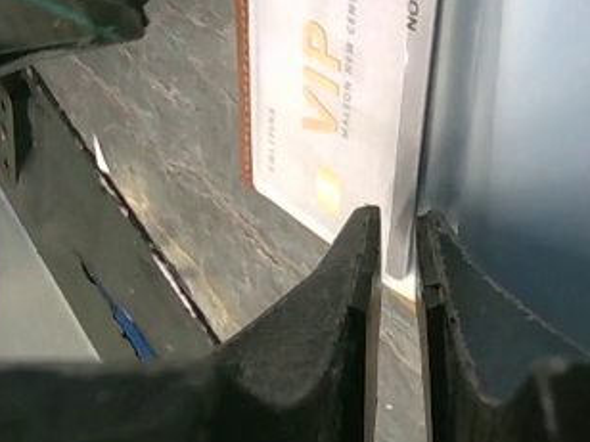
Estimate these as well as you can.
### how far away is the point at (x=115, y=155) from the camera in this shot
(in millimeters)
306 millimeters, roughly.

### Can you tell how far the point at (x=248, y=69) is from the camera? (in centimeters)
I'd say 20.2 centimeters.

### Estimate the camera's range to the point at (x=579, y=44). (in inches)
Approximately 4.1 inches.

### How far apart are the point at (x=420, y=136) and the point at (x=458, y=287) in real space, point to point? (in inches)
approx 1.9 inches

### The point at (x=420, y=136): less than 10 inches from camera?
Yes

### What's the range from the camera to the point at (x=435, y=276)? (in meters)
I'd estimate 0.106 meters.

